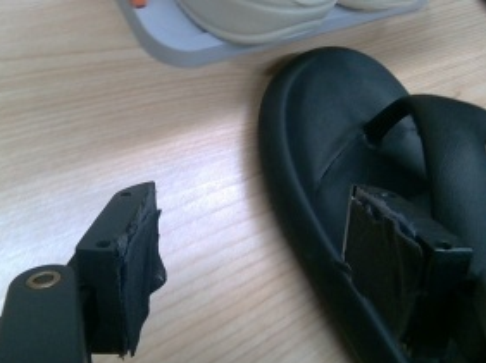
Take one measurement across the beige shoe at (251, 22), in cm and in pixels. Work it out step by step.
True span ≈ 6.5 cm
Endpoints: (195, 22), (321, 22)
Apparent span = 321 − 195 = 126 px
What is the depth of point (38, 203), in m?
0.149
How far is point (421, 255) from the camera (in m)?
0.073
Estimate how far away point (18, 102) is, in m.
0.161
